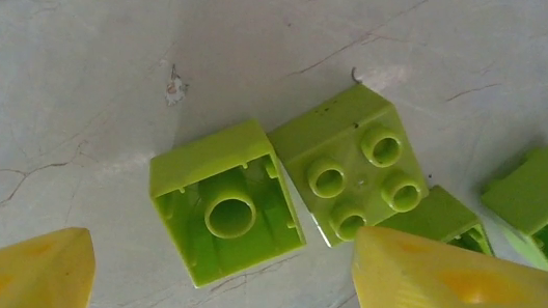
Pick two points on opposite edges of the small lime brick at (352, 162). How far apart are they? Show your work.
Real span ~ 3.5 cm
Edge pixels: (322, 105), (383, 219)
Apparent span = sqrt((383 - 322)**2 + (219 - 105)**2) = 129 px
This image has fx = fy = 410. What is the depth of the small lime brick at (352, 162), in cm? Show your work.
Distance from the camera = focal length * real span / apparent span = 410 * 3.5 / 129 = 11.1 cm
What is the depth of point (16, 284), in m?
0.065
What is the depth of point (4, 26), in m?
0.101
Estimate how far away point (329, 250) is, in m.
0.137
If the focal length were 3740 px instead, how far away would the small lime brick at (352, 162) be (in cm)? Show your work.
Distance from the camera = focal length * real span / apparent span = 3740 * 3.5 / 129 = 101.5 cm
